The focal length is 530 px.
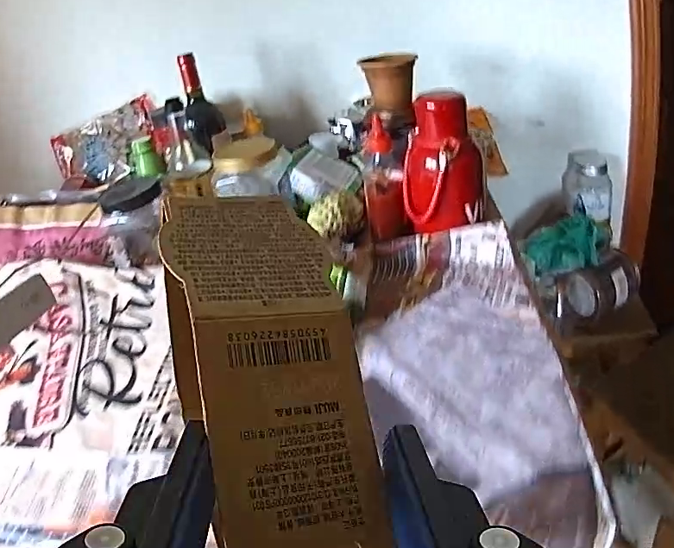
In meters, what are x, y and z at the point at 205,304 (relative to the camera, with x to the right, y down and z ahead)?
(-0.033, 0.007, 0.130)

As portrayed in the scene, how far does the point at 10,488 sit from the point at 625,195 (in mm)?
1166

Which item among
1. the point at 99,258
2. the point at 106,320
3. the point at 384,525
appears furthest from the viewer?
the point at 99,258

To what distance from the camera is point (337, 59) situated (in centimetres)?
89.1

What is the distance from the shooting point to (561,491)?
365mm

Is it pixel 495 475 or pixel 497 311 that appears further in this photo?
pixel 497 311

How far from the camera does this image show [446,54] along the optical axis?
878mm

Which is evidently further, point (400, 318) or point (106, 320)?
point (106, 320)

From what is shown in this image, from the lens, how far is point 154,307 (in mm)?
681

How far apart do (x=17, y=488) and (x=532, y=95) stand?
1.001 metres

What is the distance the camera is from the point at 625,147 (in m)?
0.945

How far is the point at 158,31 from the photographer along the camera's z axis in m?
0.860

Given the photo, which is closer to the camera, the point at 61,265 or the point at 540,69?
the point at 61,265

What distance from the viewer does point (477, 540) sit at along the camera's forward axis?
3.04 inches

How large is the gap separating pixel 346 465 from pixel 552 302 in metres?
0.872

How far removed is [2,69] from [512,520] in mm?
1147

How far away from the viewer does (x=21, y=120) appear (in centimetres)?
94.0

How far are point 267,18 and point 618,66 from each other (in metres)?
0.653

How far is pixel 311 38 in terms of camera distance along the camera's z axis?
87.2 cm

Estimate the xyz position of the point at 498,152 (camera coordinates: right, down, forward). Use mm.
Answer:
(291, -220, 910)

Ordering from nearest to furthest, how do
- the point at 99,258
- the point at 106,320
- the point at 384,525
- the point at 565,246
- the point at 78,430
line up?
the point at 384,525
the point at 78,430
the point at 106,320
the point at 99,258
the point at 565,246

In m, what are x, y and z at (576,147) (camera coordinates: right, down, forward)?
(0.474, -0.253, 0.954)

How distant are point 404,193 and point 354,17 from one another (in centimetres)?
38.1
